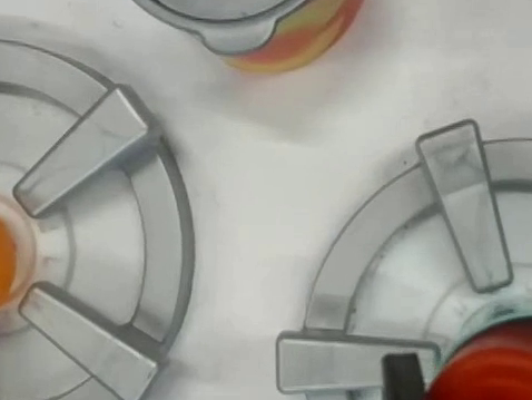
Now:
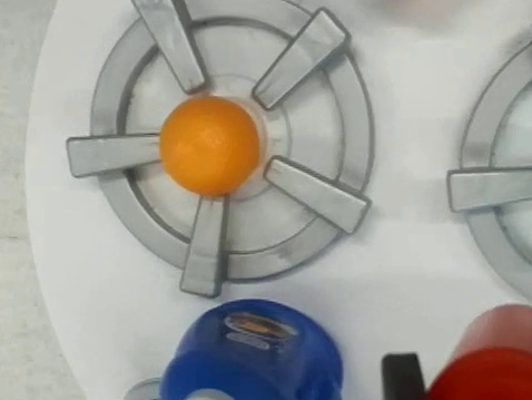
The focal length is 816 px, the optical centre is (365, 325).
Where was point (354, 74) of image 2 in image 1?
[168, 179]
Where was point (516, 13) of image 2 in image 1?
[401, 123]
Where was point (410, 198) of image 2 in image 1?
[237, 357]
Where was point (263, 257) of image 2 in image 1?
out of view
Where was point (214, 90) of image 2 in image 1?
out of view
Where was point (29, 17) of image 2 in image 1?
out of view
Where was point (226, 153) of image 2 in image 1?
out of view
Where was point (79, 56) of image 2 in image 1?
out of view
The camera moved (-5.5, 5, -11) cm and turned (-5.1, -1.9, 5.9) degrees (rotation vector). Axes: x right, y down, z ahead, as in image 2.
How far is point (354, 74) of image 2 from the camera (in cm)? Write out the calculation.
Same point in image 1: (168, 179)
Lens distortion: small
Corrected for the turn = (168, 179) rotated by (5.1, 1.9, -5.9) degrees = (175, 124)
Disparity in x = 175 - 354 = -179 px
Pixels from centre = 175 - 365 = -190 px
Depth = (focal length * move right - pixels from centre * move ahead) / disparity = (816 * (-5.5) - (-190) * (-11)) / (-179) = (-4488 - 2090) / (-179) = -6578 / (-179) = 36.7 cm
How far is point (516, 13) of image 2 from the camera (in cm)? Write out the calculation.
Same point in image 1: (401, 123)
Lens distortion: small
Corrected for the turn = (401, 123) rotated by (5.1, 1.9, -5.9) degrees = (404, 40)
Disparity in x = 404 - 516 = -112 px
Pixels from centre = 404 - 365 = 39 px
Depth = (focal length * move right - pixels from centre * move ahead) / disparity = (816 * (-5.5) - 39 * (-11)) / (-112) = (-4488 - (-429)) / (-112) = -4059 / (-112) = 36.2 cm
